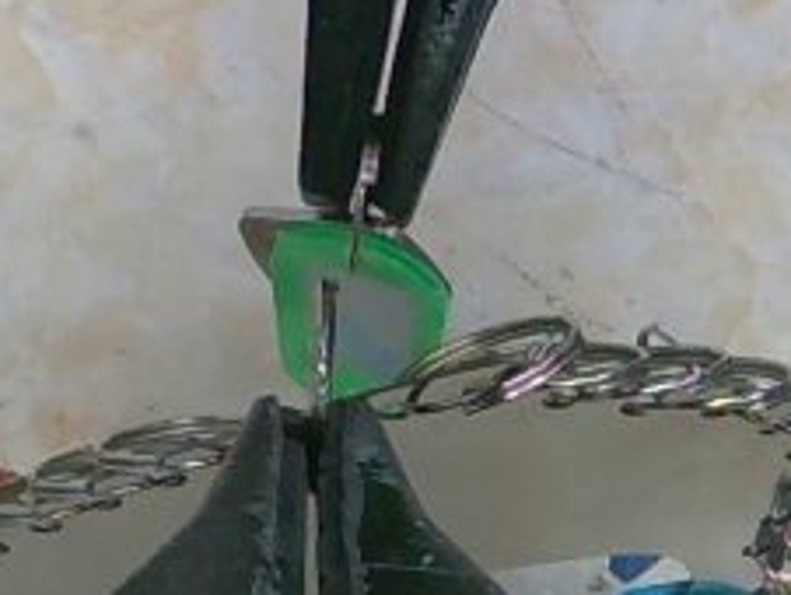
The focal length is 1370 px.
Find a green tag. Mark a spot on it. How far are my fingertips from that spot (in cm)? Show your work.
Where the fingertips would meet: at (320, 441), depth ≈ 14.9 cm
Green tag: at (390, 323), depth ≈ 14.9 cm
Ahead = object depth - fingertip depth = 14.9 - 14.9 = 0.0 cm
Right of the fingertips ≈ 0.8 cm
Down from the fingertips ≈ -1.3 cm
Total distance = √(ahead² + right² + down²) = √(0.0² + 0.8² + (-1.3)²) = 1.5 cm
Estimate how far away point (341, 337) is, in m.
0.149
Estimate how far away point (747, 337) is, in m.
0.308
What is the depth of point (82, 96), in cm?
36.2
